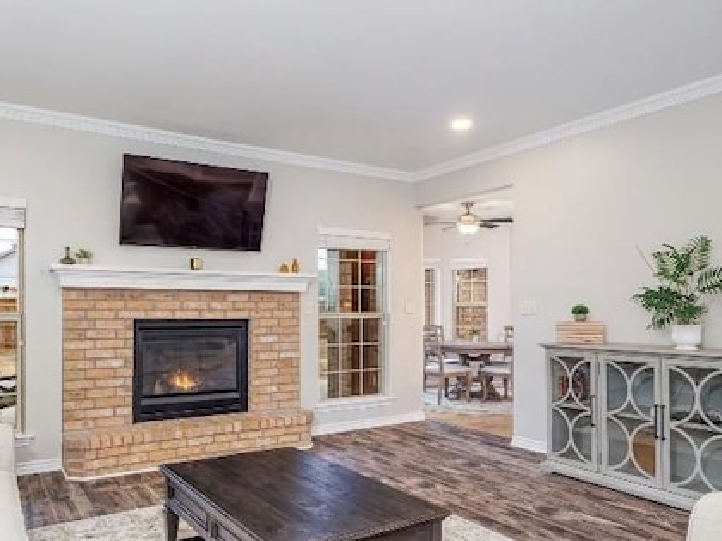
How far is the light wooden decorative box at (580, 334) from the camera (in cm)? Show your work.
Edge pixels: (555, 332), (606, 332)
Real size: about 38.0 cm
Apparent size = 606 - 555 = 51 px
Focal length: about 600 px
Depth = focal length * real size / apparent size = 600 * 38.0 / 51 = 447.1 cm
